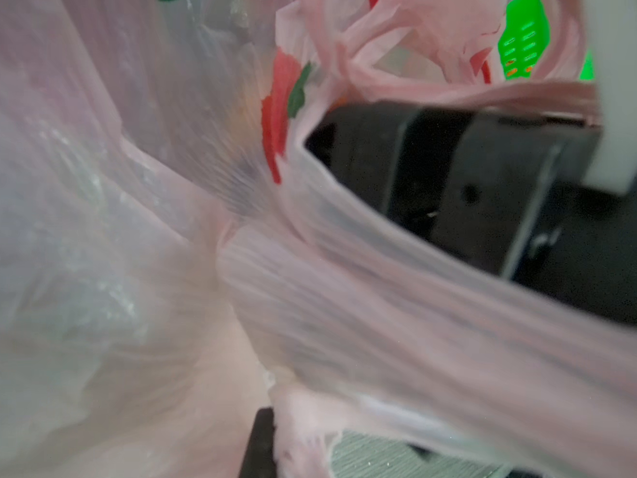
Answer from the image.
**Question:** What's the distance from my viewpoint to pixel (x=45, y=420)?
**Answer:** That's 0.103 meters.

**Question:** What's farther from the viewpoint: pixel (x=117, y=329) or pixel (x=374, y=460)?
**Answer:** Pixel (x=374, y=460) is further.

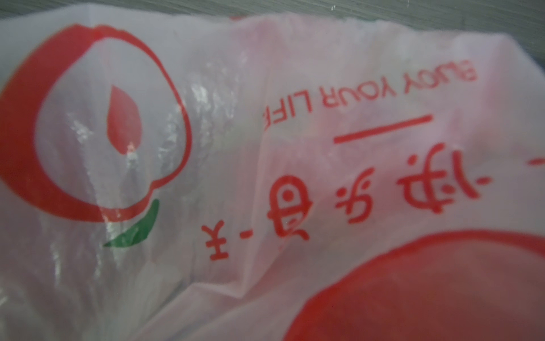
**Question:** What's the distance from my viewpoint to pixel (x=315, y=321)?
**Answer:** That's 0.097 meters.

**Question:** What's farther from the viewpoint: pixel (x=364, y=307) or pixel (x=428, y=17)?
**Answer:** Pixel (x=428, y=17) is further.

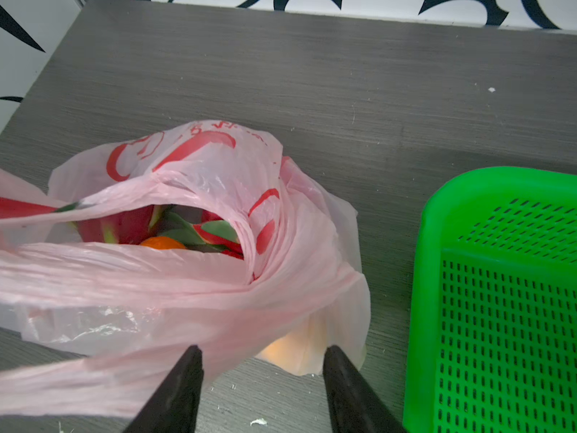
**Question:** What's the distance from my viewpoint to pixel (x=144, y=55)?
**Answer:** That's 0.408 meters.

**Question:** What's farther from the viewpoint: pixel (x=452, y=282) or pixel (x=214, y=198)?
**Answer:** Pixel (x=452, y=282) is further.

